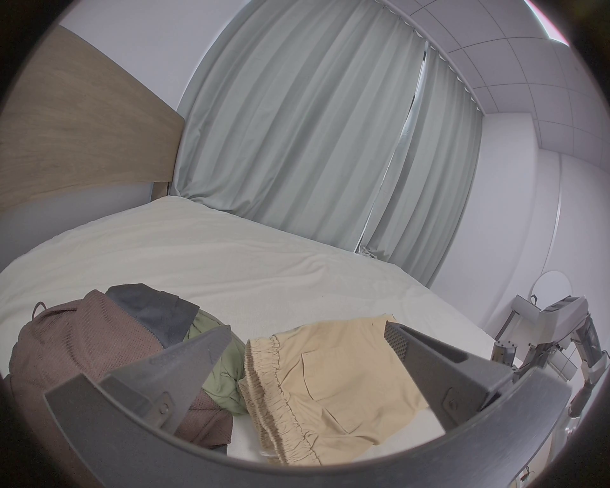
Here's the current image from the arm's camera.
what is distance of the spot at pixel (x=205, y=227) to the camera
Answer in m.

Looks like 0.618m.

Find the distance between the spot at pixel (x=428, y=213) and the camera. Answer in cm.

Estimated at 145.8cm.

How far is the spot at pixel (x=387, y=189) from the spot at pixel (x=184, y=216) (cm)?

About 138.9cm.

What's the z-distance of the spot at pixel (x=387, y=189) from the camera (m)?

Maybe 1.228m.

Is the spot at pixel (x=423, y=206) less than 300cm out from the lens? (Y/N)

Y

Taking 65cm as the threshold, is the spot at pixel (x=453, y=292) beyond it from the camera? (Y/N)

Y

